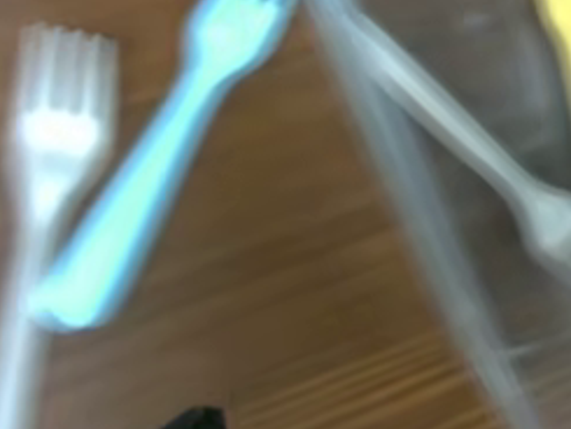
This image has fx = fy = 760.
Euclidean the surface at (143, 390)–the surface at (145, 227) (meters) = 0.062
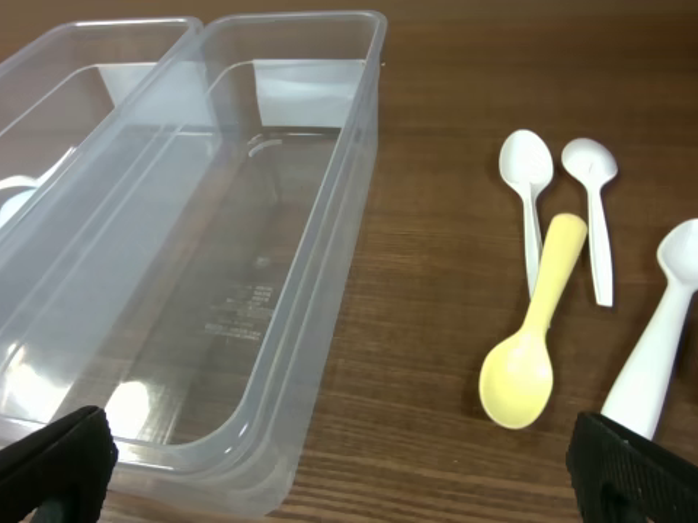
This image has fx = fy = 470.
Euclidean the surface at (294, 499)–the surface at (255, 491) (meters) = 0.026
